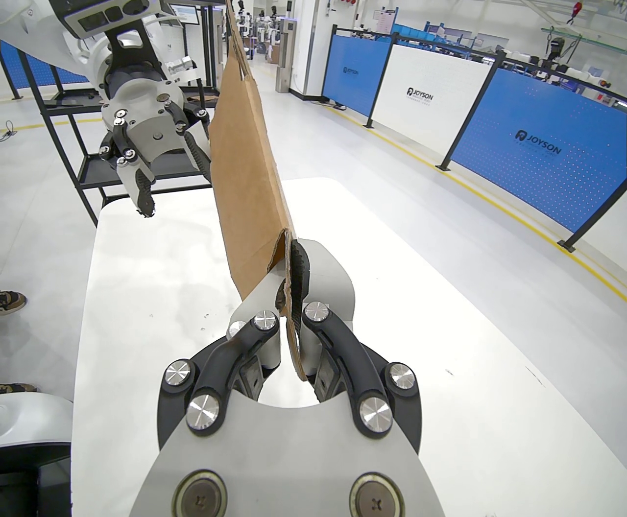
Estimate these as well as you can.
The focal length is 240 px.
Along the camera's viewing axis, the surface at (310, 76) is 3.85 m out.
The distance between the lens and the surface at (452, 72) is 2.35 m.
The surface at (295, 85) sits 4.14 m from the camera.
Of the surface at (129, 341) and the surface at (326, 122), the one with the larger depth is the surface at (326, 122).
